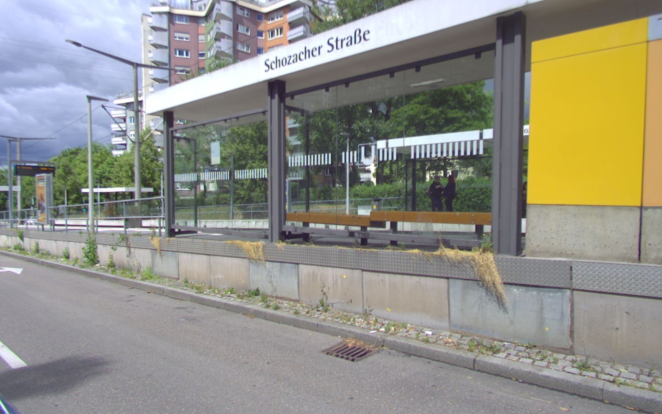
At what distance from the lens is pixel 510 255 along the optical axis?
407 cm

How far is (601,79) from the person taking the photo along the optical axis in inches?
142

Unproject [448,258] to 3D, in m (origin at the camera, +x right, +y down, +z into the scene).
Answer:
(1.30, 0.56, 4.47)

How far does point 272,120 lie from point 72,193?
8648 cm

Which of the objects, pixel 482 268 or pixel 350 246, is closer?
pixel 482 268

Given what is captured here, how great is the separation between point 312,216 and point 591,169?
12.0 ft

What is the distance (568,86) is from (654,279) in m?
1.78

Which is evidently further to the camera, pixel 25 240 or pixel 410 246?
pixel 25 240

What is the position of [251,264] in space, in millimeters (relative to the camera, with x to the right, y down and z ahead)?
(-1360, 944, 6777)

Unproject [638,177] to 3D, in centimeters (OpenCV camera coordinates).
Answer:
(261, -24, 347)

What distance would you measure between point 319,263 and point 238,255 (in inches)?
75.4

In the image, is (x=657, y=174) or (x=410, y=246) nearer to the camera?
(x=657, y=174)

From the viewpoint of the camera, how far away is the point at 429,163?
126ft

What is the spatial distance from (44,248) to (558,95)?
55.9 feet

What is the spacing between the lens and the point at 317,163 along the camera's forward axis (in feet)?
19.5

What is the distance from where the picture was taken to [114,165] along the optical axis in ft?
190

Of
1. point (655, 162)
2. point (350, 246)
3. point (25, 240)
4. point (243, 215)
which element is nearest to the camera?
point (655, 162)

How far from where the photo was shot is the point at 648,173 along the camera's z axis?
3.43 m

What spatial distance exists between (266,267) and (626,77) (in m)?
5.04

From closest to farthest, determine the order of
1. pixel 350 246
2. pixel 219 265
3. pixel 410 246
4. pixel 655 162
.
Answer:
pixel 655 162 < pixel 410 246 < pixel 350 246 < pixel 219 265

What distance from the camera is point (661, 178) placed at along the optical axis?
3378 millimetres

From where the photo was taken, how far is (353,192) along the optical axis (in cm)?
3666

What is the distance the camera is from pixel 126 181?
4975 centimetres
